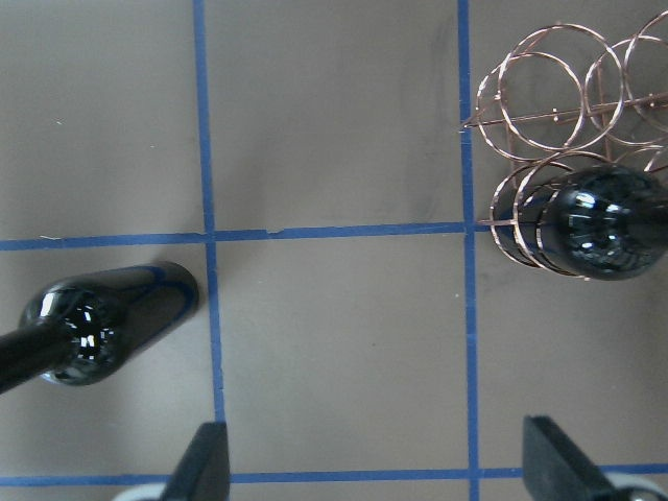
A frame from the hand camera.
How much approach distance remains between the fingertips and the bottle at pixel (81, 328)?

About 0.14 metres.

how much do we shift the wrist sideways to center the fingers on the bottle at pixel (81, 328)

0.17 metres left, approximately.

